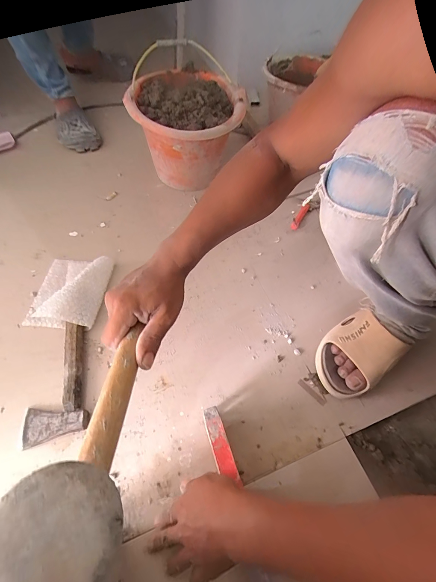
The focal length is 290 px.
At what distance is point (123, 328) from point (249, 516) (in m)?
0.22

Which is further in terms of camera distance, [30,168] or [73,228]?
[30,168]

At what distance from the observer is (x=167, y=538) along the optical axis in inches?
13.91

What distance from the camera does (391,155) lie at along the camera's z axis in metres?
0.20

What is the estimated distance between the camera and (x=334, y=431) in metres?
0.46

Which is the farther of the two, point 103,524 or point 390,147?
point 390,147

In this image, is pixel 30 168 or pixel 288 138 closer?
pixel 288 138

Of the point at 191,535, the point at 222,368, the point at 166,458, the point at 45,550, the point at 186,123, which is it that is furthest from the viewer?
the point at 186,123

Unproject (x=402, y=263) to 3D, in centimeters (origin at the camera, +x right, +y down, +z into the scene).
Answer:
(16.3, -2.4, 25.4)

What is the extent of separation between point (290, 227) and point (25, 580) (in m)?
0.69

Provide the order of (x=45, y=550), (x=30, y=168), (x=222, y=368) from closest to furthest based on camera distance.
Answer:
1. (x=45, y=550)
2. (x=222, y=368)
3. (x=30, y=168)

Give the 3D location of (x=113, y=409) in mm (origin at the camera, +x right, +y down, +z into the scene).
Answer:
(-86, 98, 238)

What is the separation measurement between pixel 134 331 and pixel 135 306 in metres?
0.03

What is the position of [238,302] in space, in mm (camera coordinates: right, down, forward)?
(42, 24, 592)

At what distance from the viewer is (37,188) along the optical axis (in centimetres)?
77.7

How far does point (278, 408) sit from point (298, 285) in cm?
26.1

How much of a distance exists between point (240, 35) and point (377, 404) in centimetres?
119.8

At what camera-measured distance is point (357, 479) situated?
0.42 meters

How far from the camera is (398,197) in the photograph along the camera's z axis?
201 millimetres

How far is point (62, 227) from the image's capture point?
67.2 cm

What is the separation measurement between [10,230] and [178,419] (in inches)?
23.32

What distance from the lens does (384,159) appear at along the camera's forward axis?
8.03 inches

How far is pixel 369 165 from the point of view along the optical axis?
0.21 metres
